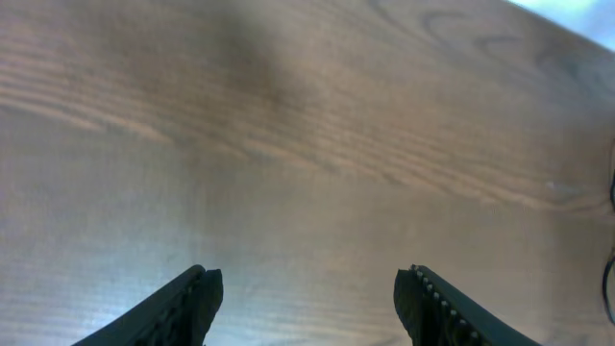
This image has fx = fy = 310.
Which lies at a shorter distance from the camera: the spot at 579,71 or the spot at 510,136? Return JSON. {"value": "spot at 510,136"}
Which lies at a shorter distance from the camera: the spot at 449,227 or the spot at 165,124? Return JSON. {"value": "spot at 165,124"}
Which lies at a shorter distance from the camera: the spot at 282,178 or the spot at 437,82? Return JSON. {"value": "spot at 282,178"}
